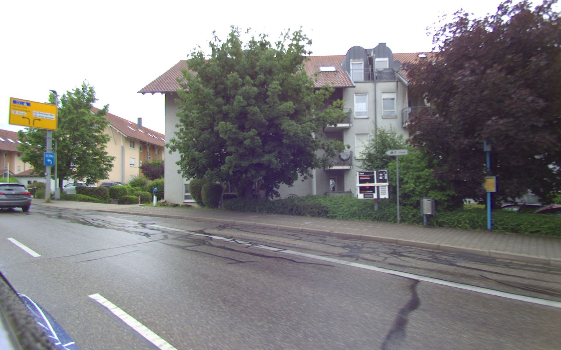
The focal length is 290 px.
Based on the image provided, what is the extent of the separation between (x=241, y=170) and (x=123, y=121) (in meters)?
50.0

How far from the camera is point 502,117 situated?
7.66m

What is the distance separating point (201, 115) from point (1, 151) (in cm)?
6493

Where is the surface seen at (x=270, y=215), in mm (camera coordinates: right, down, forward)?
(-279, 1817, 13280)

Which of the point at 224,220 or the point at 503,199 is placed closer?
the point at 503,199

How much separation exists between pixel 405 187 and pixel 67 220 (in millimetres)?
13368

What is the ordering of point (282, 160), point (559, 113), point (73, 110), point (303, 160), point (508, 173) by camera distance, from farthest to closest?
point (73, 110)
point (303, 160)
point (282, 160)
point (508, 173)
point (559, 113)

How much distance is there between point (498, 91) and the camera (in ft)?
26.1

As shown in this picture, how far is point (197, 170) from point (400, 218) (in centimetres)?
942

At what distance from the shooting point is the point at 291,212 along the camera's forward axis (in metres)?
12.9

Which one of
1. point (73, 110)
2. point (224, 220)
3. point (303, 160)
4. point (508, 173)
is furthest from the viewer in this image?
point (73, 110)

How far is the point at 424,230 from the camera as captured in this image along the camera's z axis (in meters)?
8.94

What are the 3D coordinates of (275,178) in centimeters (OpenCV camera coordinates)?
(-5, 22, 1498)

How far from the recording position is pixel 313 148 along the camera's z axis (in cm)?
1307

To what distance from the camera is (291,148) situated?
12.9 metres

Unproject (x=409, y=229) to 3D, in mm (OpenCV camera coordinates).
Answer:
(4234, 1698, 9243)

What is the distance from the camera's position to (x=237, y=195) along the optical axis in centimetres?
1956

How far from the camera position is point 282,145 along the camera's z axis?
13223 millimetres

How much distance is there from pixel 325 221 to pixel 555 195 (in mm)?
7609

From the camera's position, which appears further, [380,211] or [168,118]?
[168,118]

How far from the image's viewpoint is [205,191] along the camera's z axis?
16.1 m

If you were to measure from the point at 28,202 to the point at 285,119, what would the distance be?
43.4 feet

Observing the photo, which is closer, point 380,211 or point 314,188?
point 380,211
